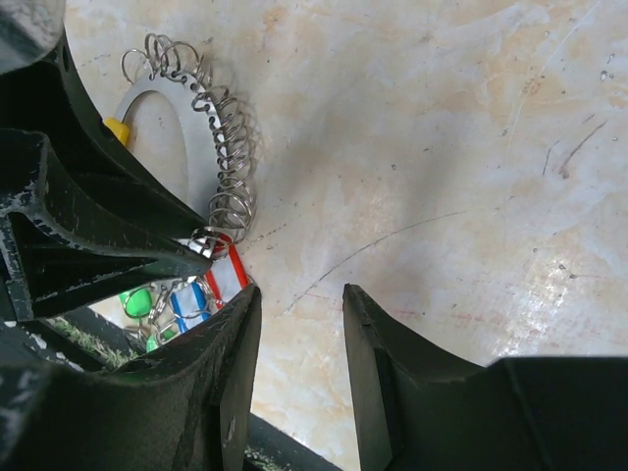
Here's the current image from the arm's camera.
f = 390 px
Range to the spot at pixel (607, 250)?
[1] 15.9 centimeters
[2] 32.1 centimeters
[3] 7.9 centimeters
1
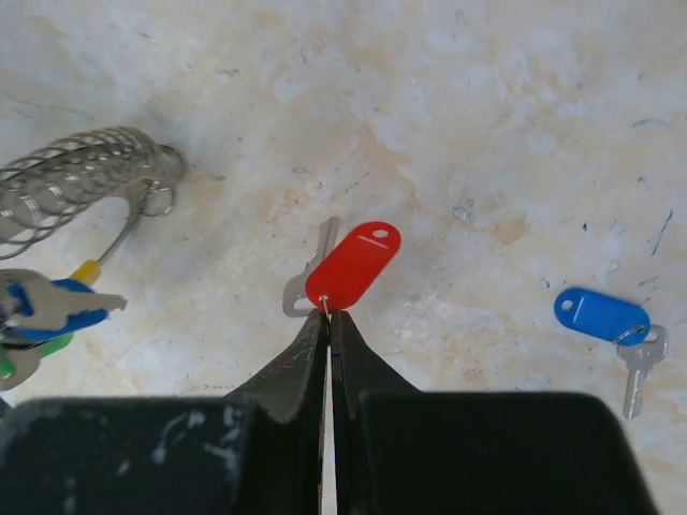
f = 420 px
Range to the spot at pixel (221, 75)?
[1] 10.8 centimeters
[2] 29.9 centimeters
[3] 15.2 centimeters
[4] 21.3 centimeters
4
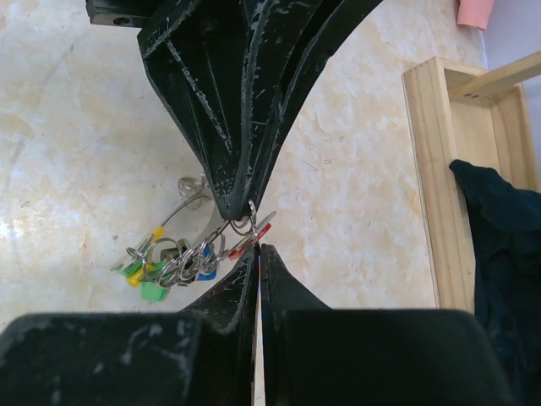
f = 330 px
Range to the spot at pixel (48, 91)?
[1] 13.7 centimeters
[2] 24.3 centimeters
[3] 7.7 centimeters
2
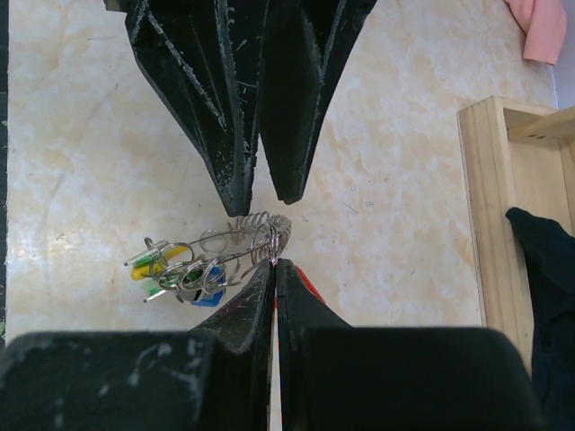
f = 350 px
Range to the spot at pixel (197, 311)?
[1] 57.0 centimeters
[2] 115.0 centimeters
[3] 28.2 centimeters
3
